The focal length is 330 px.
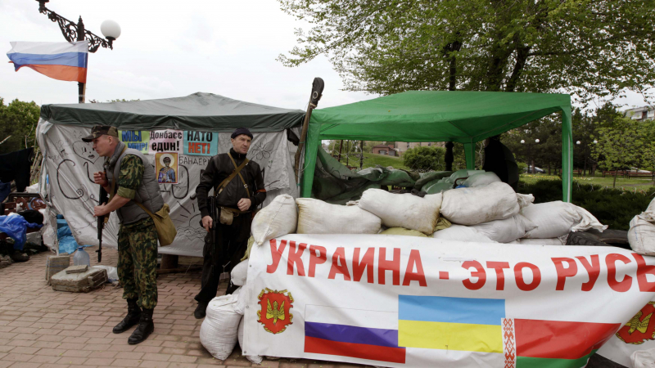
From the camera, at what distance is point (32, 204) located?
6.06 m

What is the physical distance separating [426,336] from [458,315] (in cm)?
27

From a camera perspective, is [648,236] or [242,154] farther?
[242,154]

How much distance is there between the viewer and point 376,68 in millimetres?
9008

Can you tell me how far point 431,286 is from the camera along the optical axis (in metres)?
2.34

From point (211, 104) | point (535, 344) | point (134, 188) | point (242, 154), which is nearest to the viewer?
point (535, 344)

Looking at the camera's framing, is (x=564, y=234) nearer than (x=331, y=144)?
Yes

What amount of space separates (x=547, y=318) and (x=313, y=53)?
23.9 ft

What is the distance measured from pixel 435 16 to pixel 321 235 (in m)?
5.30

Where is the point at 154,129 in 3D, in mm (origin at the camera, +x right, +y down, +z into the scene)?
(-2259, -710, 4270)

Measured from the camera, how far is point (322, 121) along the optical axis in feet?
12.3

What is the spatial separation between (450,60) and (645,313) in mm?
7050

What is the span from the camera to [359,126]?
616 cm

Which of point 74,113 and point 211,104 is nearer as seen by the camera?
point 74,113

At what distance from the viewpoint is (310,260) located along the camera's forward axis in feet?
8.18

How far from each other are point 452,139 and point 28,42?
8.10 metres

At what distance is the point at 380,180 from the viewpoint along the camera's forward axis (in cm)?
587

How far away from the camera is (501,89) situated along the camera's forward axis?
24.7 ft

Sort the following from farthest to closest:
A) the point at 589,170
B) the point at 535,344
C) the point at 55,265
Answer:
the point at 589,170 → the point at 55,265 → the point at 535,344

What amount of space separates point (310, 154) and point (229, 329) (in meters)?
2.03

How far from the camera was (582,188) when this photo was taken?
698 cm

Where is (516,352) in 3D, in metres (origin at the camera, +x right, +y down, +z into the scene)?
(1.26, 1.12, 2.19)

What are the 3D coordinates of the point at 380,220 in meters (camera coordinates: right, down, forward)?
(0.45, 0.31, 2.77)
